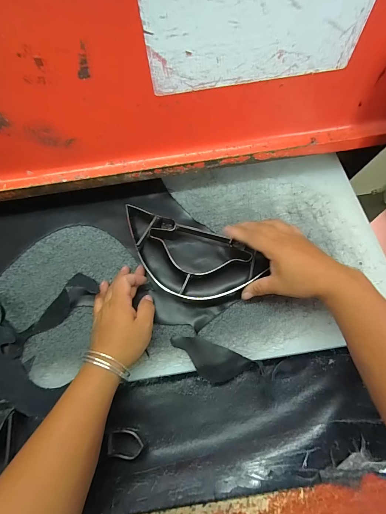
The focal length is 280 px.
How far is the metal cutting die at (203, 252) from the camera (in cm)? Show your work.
Edge pixels: (126, 218), (269, 267)
Physical size ≈ 22.7 cm
Apparent size = √((269 − 126)² + (267 − 218)²) = 151 px
Distance = focal length × physical size ÷ apparent size = 280 × 22.7 ÷ 151 = 42.1 cm
